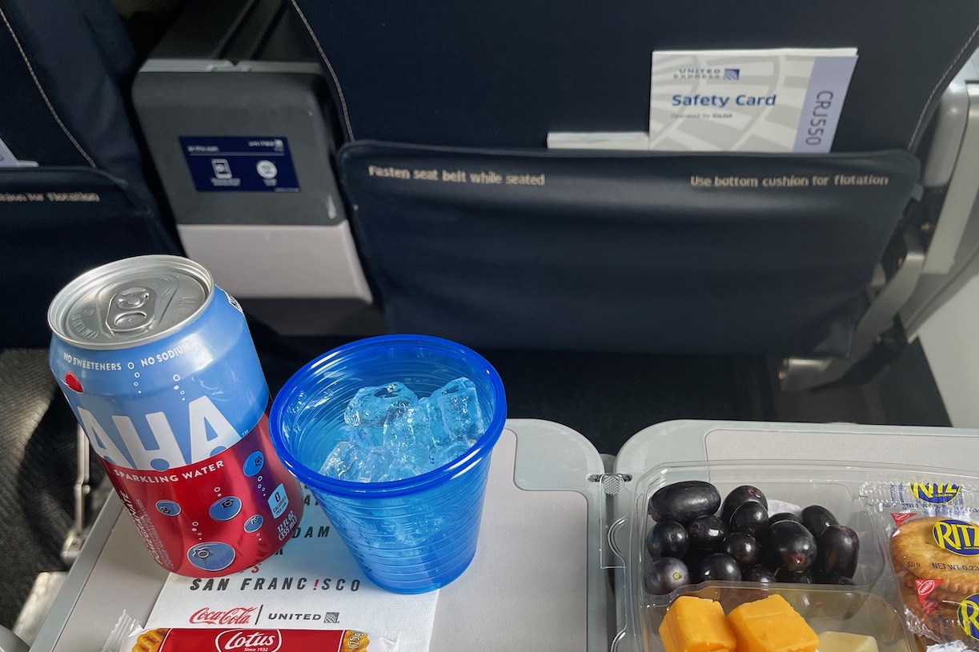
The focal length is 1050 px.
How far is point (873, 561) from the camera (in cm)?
39.4
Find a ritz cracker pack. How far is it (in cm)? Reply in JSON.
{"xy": [973, 619], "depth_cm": 35.8}
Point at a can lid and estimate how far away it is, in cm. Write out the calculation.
Location: (130, 302)
Edge pixels: (47, 323), (213, 281)
Size in the image = sqrt((213 - 47)**2 + (323 - 281)**2) = 171 px
True size ~ 5.6 cm
Distance = focal length * true size / size in the image = 1050 * 5.6 / 171 = 34.4 cm
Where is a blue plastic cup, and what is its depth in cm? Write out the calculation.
Location: (405, 508)
Edge pixels: (352, 345), (436, 587)
Size in the image = sqrt((436 - 352)**2 + (587 - 345)**2) = 256 px
True size ~ 9.3 cm
Distance = focal length * true size / size in the image = 1050 * 9.3 / 256 = 38.1 cm
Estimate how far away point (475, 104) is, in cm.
50.0
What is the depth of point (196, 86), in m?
0.512
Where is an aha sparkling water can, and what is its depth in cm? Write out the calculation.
Location: (174, 412)
Edge pixels: (107, 266), (246, 566)
Size in the image = sqrt((246 - 107)**2 + (566 - 266)**2) = 331 px
True size ~ 10.9 cm
Distance = focal length * true size / size in the image = 1050 * 10.9 / 331 = 34.6 cm
